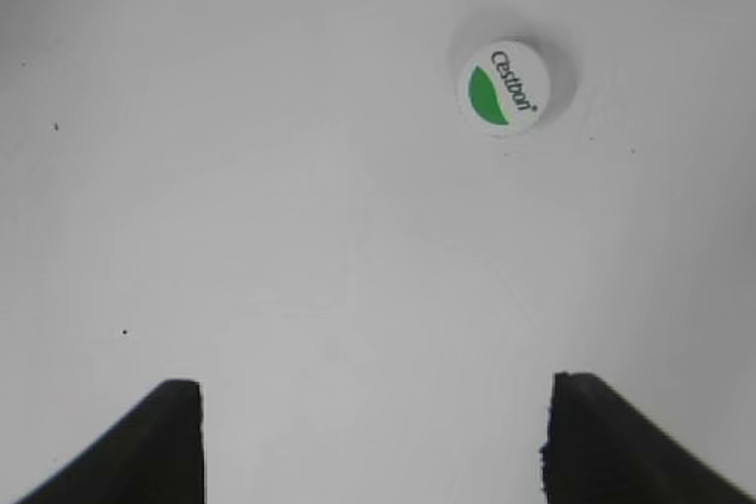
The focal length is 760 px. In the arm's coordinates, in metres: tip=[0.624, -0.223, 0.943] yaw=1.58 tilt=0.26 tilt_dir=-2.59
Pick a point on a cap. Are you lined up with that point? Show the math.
Cap: at (504, 84)
Spot straight below the gripper: (426, 262)
Gap right in the image ~ 0.025 m
Gap up in the image ~ 0.061 m
Image right, in the arm's axes = (cos(yaw), sin(yaw)) = (cos(1.58), sin(1.58)) = (-0.009, 1.000)
Image up, in the arm's axes = (-sin(yaw), cos(yaw)) = (-1.000, -0.009)
Move = gap right * image right + gap up * image up = 0.025 * (-0.009, 1.000) + 0.061 * (-1.000, -0.009) = (-0.061, 0.024) m
Target = tip + move = (0.624, -0.223) + (-0.061, 0.024) = (0.563, -0.199) m
Distance to move = sqrt((-0.061)**2 + 0.024**2) = 0.066 m
Lined up (within 0.02 m)? 0.066 >= 0.02, so no
